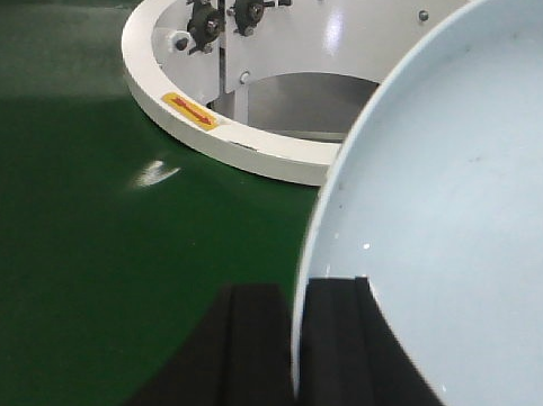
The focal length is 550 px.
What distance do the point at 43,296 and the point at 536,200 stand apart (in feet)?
1.42

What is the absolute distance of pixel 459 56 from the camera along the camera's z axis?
0.487 ft

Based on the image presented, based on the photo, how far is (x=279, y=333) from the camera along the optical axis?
105mm

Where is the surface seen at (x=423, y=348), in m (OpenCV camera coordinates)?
(0.039, 0.038, 0.145)

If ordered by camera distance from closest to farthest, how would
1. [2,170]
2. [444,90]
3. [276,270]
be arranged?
[444,90]
[276,270]
[2,170]

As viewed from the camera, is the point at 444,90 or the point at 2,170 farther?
the point at 2,170

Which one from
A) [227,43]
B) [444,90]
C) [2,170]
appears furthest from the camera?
[227,43]

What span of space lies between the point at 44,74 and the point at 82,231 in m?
0.30

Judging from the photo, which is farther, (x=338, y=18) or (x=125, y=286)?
(x=338, y=18)

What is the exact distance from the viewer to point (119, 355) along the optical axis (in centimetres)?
45.1

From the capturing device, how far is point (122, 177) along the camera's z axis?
1.984ft

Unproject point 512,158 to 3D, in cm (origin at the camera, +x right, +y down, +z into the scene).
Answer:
(7.0, -1.3, 15.9)

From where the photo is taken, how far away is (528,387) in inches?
6.16

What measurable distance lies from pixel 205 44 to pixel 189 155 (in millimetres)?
370

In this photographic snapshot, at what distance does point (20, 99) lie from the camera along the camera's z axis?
0.70m

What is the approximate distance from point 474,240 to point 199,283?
14.81 inches

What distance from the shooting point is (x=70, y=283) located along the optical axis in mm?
500

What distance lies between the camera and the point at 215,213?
573 millimetres

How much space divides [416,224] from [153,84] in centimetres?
56.7

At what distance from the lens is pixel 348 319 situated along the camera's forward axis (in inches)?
4.08

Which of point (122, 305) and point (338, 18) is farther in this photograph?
point (338, 18)

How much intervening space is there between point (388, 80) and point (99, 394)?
0.38 m

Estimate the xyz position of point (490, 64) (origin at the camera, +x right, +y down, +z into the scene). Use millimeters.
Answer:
(62, -39, 153)
